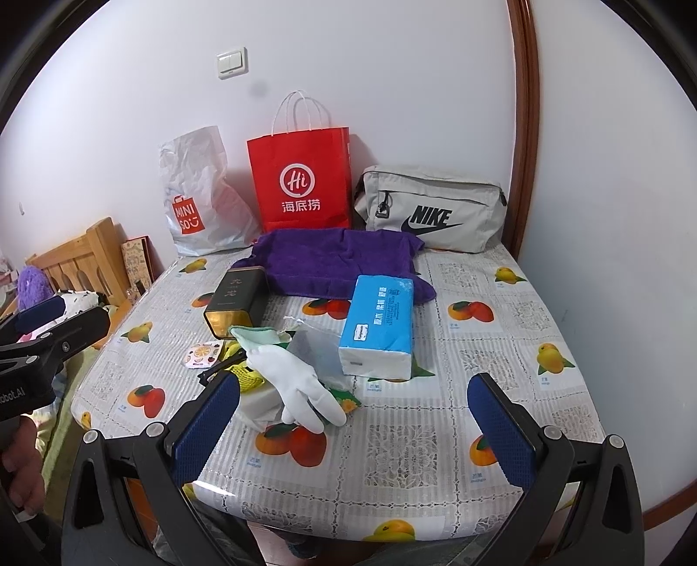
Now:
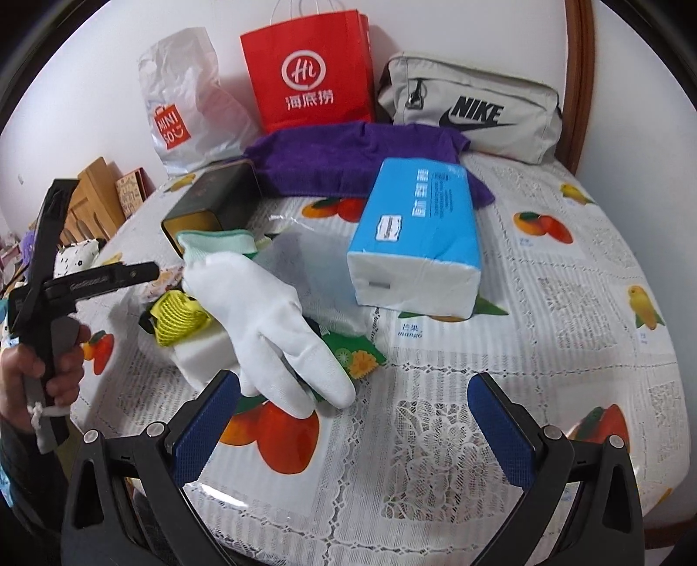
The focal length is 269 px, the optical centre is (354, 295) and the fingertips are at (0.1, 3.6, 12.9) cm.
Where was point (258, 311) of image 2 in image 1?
[295, 378]
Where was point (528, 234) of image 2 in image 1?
[457, 319]
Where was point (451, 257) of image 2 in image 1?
[394, 348]
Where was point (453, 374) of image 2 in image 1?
[399, 410]
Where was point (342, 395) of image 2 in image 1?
[341, 420]
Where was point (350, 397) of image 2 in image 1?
[345, 422]
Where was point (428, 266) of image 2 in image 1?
[381, 354]
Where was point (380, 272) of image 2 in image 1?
[356, 357]
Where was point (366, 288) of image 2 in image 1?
[348, 365]
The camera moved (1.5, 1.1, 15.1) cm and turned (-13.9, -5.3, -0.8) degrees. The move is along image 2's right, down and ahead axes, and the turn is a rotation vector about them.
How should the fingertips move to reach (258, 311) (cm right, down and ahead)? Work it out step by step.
Match in image 1: (295, 378)
Lens distortion: small
Corrected for the turn = (295, 378) rotated by (13.9, 5.3, 0.8) degrees = (322, 309)
Parallax in x = 322 - 258 = 64 px
Pixels from centre = 322 - 354 = -32 px
Depth = (focal length × move right - pixels from centre × move ahead) / parallax = (269 × 1.5 - (-32) × 15.1) / 64 = (403.5 - (-483.2)) / 64 = 886.7 / 64 = 13.9 cm
Right of the camera ≈ -5.2 cm
Down from the camera ≈ 0.8 cm
Offset = (right, down, depth) - fingertips = (-5.2, 0.8, 13.9) - (0.1, 3.6, 12.9) = (-5.3, -2.8, 1.0) cm
Between the fingers? no
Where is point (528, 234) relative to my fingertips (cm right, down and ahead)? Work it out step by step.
Match in image 1: (457, 319)
Lens distortion: too large to triangulate
Depth by eye ≈ 24.7 cm
Right of the camera ≈ 19.3 cm
Down from the camera ≈ -6.9 cm
Offset = (right, down, depth) - fingertips = (19.3, -6.9, 24.7) - (0.1, 3.6, 12.9) = (19.2, -10.5, 11.8) cm
Between the fingers? no
